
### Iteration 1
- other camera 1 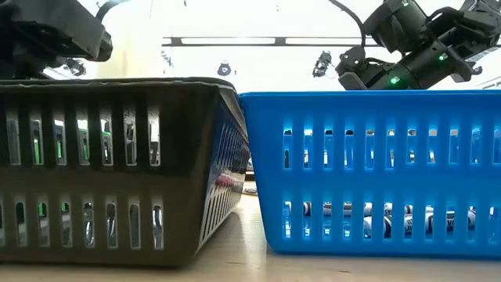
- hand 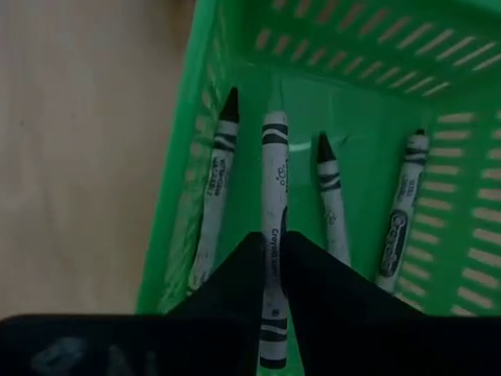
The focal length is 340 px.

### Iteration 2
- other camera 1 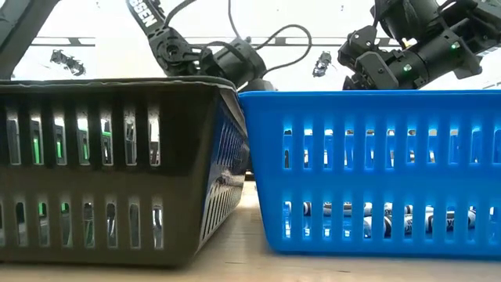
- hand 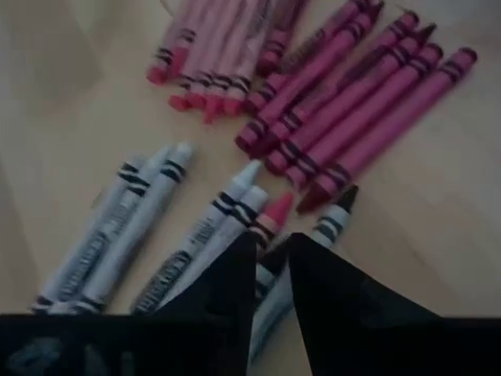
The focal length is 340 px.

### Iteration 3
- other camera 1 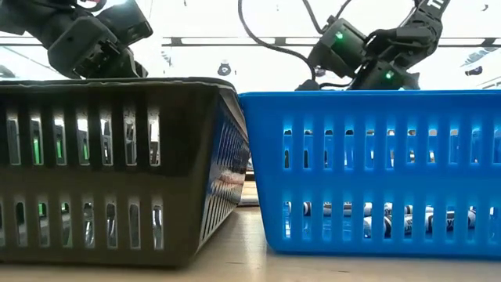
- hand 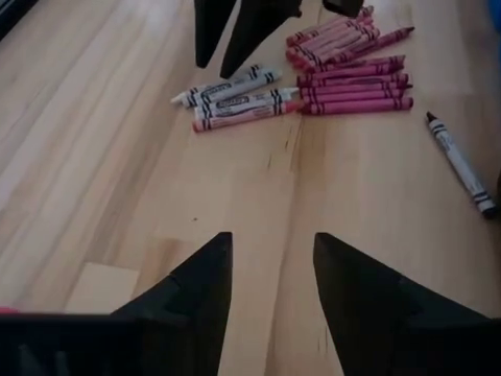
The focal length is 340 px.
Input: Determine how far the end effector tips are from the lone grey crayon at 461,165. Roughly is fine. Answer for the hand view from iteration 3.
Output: 185 mm
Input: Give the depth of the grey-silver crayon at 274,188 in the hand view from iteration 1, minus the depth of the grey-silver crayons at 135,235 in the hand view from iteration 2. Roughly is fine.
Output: -27 mm
